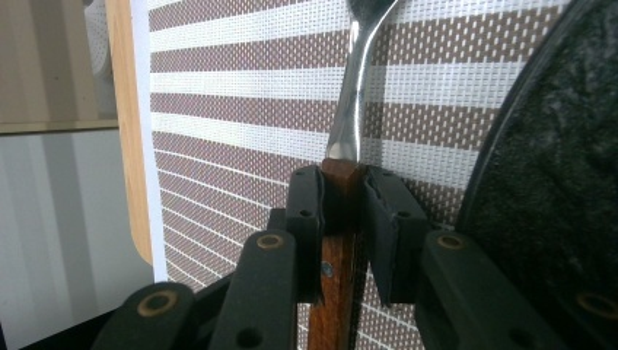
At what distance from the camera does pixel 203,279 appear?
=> Pixel 203,279 sits about 0.189 m away.
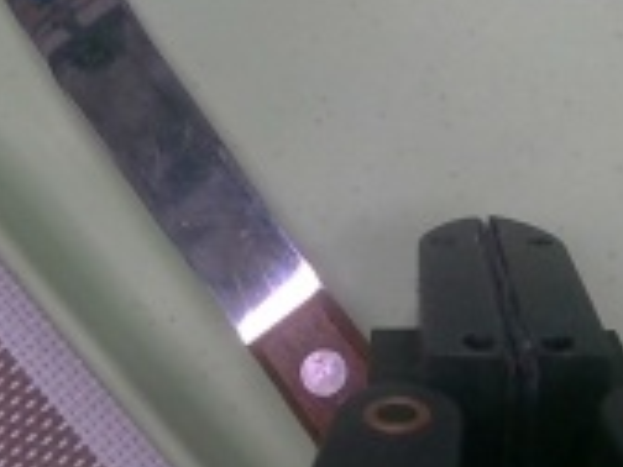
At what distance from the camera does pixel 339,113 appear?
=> Pixel 339,113 sits about 0.118 m away.
